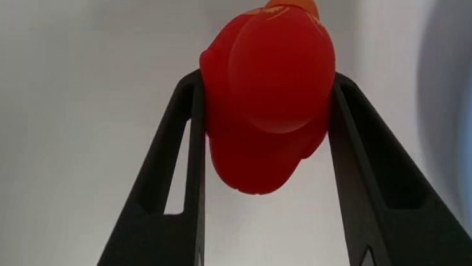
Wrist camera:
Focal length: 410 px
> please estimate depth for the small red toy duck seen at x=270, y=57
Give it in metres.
0.099 metres
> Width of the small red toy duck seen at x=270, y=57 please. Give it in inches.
1.3 inches
